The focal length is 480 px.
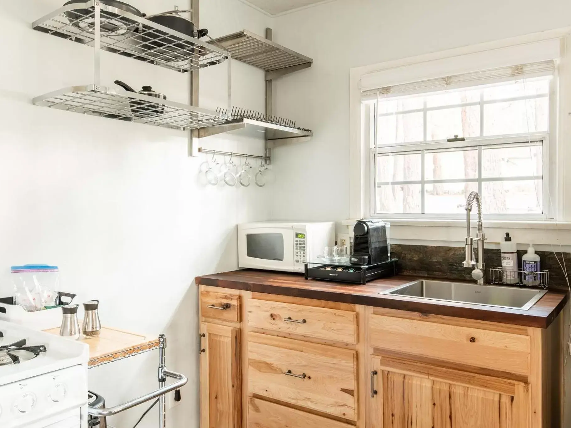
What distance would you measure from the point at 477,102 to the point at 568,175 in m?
0.59

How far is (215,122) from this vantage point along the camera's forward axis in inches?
92.8

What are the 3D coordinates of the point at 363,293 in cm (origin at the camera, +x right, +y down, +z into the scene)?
(34, 35, 210)

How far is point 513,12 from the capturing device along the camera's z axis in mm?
2374

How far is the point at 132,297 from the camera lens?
2299 millimetres

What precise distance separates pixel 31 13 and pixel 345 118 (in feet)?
5.64

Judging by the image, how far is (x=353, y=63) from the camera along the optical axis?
286 centimetres

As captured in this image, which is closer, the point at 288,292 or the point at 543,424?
the point at 543,424

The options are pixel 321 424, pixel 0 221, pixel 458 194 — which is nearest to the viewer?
pixel 0 221

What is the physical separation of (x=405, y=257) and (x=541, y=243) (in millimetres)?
674

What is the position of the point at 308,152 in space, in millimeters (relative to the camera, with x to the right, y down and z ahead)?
(145, -389, 3042)

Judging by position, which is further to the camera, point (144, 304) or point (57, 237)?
point (144, 304)

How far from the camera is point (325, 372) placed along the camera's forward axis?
7.09 feet

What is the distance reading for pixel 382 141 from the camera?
9.33ft

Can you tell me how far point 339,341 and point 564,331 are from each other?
1.05 m

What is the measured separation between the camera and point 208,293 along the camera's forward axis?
2573mm

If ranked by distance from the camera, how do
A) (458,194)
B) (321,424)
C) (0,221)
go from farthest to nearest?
1. (458,194)
2. (321,424)
3. (0,221)

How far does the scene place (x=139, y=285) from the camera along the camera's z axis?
2336 millimetres

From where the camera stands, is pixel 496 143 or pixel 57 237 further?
pixel 496 143

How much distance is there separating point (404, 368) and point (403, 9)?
192 centimetres

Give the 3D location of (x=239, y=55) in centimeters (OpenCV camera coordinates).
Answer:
(-27, -94, 281)

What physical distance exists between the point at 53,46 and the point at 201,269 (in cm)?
133

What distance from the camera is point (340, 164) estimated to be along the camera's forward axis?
2.91 meters
